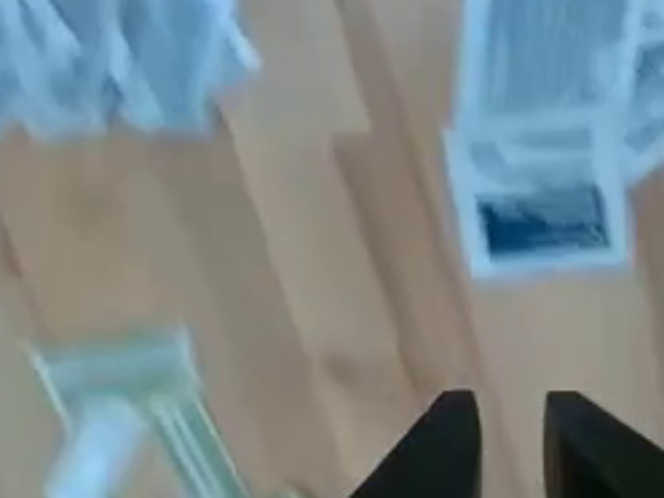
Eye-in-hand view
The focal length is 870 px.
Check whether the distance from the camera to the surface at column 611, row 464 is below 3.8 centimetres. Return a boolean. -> false
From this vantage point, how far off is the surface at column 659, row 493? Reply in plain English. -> It's 7.3 centimetres away.
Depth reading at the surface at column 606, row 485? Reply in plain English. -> Close to 7.7 centimetres.
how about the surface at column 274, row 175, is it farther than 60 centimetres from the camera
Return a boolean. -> false
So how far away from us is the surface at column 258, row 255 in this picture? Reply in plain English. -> Depth: 28.5 centimetres.
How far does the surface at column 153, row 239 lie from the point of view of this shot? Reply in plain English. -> The camera is 29.3 centimetres from the surface at column 153, row 239.
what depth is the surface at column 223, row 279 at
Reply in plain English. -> Roughly 29.1 centimetres from the viewpoint.
